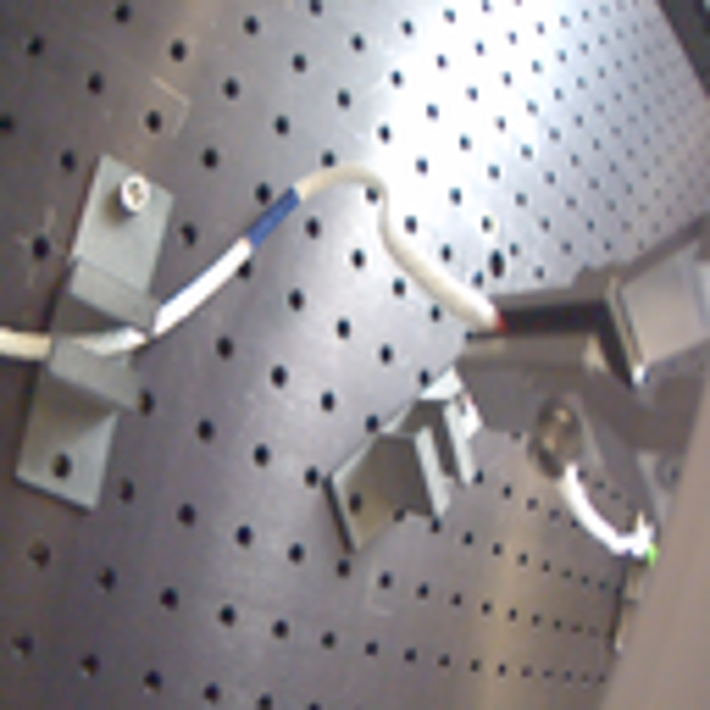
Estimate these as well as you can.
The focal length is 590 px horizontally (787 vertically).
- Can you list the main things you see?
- Metal brackets, white cables, a perforated metal board
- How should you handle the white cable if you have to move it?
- Grip it gently and avoid bending it sharply or pulling hard on its ends.
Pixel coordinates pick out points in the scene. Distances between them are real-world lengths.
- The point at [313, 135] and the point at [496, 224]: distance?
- 11.8cm
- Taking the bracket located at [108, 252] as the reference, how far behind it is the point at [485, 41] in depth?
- 12.3cm
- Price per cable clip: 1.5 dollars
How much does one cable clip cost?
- One cable clip costs 1.5 dollars.
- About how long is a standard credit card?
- About 8.6 centimetres
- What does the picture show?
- It shows a perforated metal board with grey metal brackets on it and a white cable with a blue band running through one of them.
